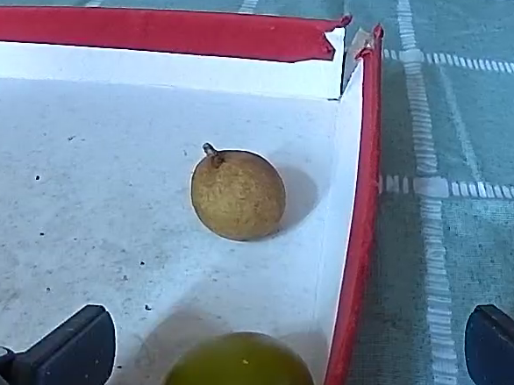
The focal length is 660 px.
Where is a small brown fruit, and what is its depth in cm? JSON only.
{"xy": [236, 189], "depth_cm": 19.3}
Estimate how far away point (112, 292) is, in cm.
18.9
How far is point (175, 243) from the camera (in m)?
0.206
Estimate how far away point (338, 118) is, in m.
0.262
